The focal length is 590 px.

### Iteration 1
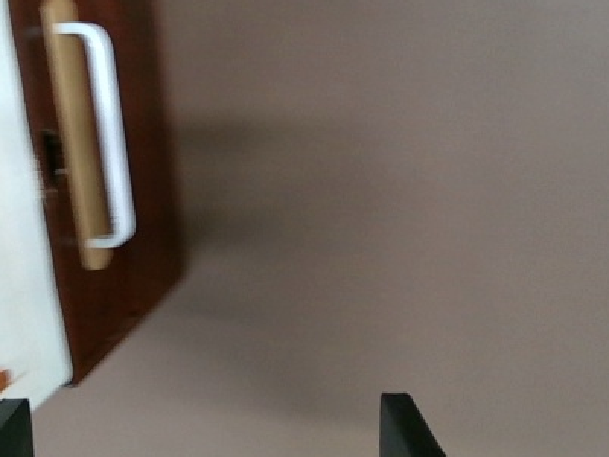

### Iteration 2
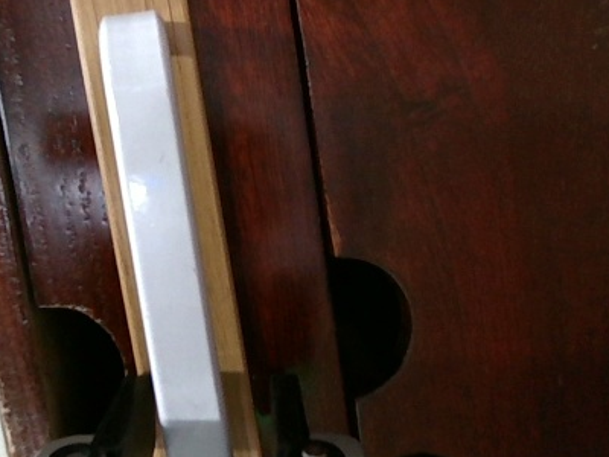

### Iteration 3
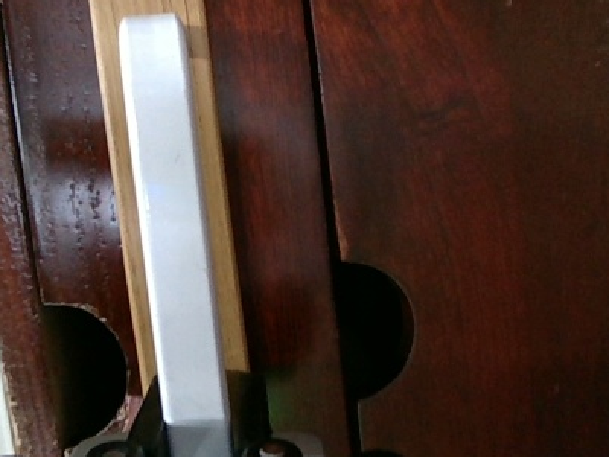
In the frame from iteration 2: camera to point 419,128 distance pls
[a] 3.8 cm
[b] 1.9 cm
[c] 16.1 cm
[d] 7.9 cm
c
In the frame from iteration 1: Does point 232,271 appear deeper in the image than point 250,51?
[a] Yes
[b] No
a

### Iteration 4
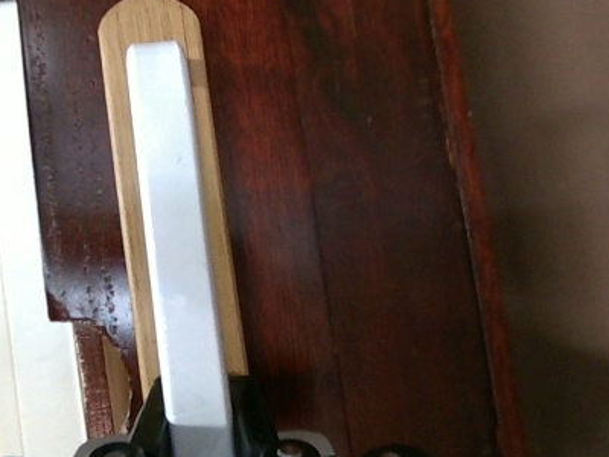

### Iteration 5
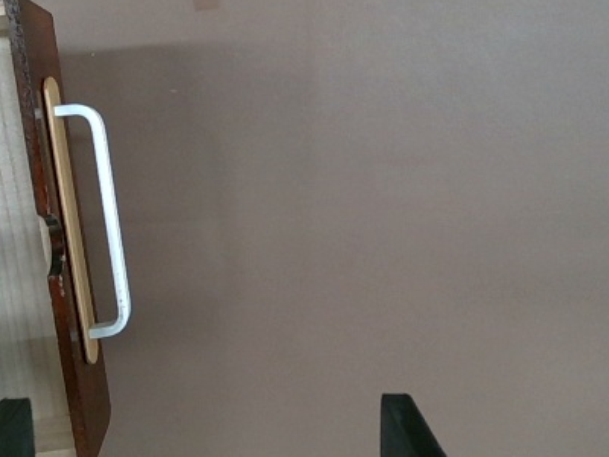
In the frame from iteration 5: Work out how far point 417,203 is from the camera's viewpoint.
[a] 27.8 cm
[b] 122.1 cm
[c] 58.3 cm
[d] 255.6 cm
c
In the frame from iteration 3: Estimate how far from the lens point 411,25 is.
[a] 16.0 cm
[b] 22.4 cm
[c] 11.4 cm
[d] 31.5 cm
a
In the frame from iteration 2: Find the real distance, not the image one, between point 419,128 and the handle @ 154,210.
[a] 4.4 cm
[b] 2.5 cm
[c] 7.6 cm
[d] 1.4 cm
c
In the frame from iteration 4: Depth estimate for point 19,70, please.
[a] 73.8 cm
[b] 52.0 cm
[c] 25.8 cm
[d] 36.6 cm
c
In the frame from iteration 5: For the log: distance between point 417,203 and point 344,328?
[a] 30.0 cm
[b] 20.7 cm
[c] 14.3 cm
c
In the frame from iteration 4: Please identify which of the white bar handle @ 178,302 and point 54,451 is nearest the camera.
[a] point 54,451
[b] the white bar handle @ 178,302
b
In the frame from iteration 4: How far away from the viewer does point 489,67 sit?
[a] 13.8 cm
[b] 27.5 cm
b
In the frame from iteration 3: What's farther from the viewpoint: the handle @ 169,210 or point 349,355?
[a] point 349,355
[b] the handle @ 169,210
a
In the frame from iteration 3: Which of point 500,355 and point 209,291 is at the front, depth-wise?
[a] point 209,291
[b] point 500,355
a
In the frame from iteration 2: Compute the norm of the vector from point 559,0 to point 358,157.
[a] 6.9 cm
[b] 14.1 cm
a
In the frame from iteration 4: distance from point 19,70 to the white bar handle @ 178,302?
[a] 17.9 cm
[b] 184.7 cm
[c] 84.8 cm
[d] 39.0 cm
a
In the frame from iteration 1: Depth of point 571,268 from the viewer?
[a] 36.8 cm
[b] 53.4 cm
b
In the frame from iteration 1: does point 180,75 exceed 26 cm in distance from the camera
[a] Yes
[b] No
a
